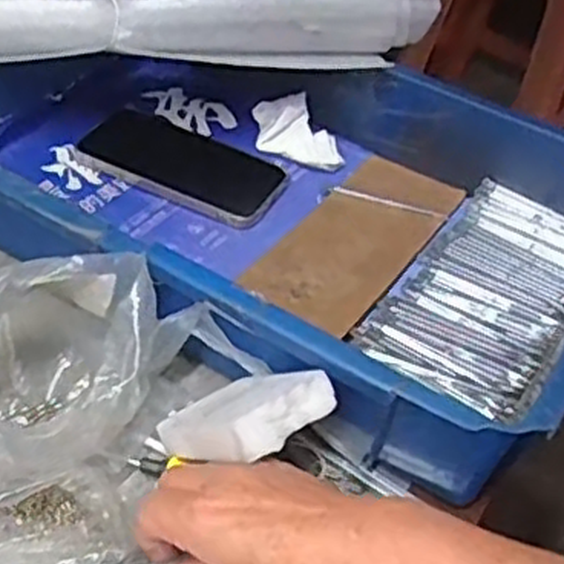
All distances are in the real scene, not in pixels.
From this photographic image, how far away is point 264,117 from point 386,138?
0.307ft

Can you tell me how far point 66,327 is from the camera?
0.480 m

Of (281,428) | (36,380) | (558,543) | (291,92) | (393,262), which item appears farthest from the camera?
(558,543)

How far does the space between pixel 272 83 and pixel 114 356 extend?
321 mm

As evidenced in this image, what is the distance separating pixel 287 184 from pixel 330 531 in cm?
32.9

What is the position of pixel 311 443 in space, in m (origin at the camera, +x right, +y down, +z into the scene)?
(0.016, 0.087, 0.458)

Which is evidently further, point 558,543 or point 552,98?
point 552,98

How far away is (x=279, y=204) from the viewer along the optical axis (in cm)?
60.2

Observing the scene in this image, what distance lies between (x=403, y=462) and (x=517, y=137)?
26.0 cm

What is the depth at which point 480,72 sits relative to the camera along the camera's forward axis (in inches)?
73.01

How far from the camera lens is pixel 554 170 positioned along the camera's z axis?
59.8 cm

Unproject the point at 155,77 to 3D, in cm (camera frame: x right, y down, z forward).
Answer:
(-10.3, -16.5, 69.6)

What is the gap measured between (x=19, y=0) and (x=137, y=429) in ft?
0.931

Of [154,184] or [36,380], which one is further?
[154,184]

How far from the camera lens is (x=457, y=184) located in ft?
2.100

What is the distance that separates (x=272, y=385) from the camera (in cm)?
42.0

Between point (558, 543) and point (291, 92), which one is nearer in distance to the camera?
point (291, 92)

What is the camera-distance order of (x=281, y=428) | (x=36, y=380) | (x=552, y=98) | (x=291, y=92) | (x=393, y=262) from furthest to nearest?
(x=552, y=98)
(x=291, y=92)
(x=393, y=262)
(x=36, y=380)
(x=281, y=428)

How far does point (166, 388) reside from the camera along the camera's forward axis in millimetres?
468

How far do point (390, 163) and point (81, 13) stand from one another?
0.248m

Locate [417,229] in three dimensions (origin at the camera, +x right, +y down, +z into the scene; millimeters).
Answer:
(92, -36, 598)

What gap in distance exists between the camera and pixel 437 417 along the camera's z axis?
1.306 ft

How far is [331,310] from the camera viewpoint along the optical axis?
0.528m
